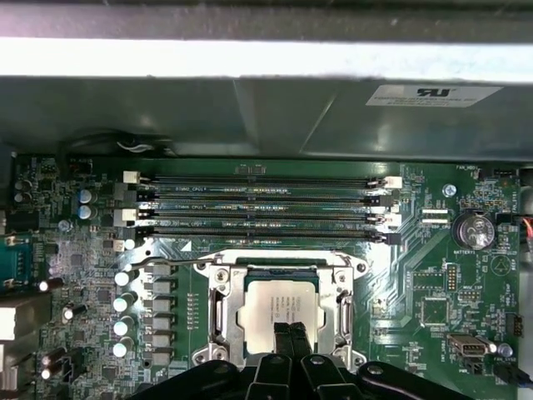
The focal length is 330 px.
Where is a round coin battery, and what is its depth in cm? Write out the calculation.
Pixel: (474, 229)
Opposite edges: (459, 216), (487, 247)
Size in pixels = √((487 − 459)² + (247 − 216)²) = 42 px
Real size ≈ 2.3 cm
Depth = focal length × real size ÷ size in pixels = 330 × 2.3 ÷ 42 = 18.1 cm
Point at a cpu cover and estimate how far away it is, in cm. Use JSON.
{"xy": [218, 309], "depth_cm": 19.0}
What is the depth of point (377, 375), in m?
0.102
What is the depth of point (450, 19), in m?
0.047
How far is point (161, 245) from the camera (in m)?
0.195
